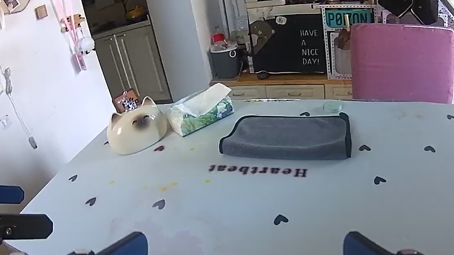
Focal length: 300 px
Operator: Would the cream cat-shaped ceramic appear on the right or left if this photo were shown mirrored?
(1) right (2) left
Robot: (1) right
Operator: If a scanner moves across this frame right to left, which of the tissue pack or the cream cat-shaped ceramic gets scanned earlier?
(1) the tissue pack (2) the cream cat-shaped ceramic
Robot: (1) the tissue pack
